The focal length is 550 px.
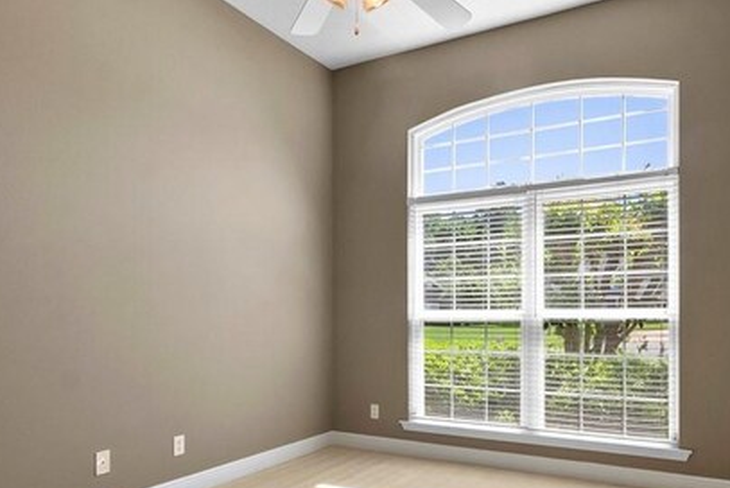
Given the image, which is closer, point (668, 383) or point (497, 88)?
point (668, 383)

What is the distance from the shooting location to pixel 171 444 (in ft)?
11.0

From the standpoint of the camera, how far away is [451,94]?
170 inches

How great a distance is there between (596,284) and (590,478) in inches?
50.6

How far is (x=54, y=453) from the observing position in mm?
2801

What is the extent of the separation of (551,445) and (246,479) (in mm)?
2076

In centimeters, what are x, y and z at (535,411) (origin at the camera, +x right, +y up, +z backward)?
(121, -119, -374)

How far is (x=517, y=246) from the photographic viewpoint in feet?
13.0

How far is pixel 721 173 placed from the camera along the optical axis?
3.18m

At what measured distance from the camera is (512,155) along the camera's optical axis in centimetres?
407

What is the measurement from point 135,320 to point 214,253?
700 mm

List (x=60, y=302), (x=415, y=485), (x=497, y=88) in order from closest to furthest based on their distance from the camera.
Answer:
(x=60, y=302)
(x=415, y=485)
(x=497, y=88)

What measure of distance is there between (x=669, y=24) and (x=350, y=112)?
2457mm

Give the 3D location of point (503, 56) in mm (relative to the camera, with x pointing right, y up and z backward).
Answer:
(1018, 1352, -4096)

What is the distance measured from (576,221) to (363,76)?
217cm

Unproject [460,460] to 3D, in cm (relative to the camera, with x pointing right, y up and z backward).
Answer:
(71, -161, -394)

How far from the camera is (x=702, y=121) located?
329 cm

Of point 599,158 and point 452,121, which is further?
point 452,121

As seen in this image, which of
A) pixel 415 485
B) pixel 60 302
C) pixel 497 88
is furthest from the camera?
pixel 497 88

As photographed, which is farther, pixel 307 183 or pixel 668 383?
pixel 307 183

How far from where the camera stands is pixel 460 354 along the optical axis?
4152mm

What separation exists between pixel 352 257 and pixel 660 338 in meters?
2.44

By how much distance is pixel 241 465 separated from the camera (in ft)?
12.3
